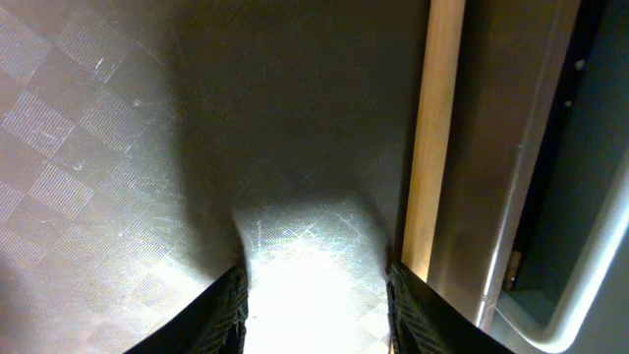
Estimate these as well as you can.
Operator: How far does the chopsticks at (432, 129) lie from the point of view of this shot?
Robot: 0.081 m
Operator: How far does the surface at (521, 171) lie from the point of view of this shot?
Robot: 0.072 m
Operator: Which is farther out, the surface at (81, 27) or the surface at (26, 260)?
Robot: the surface at (26, 260)
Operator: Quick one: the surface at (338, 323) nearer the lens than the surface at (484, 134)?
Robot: nope
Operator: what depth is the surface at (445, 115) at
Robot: 0.080 m
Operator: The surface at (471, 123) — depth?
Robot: 0.081 m
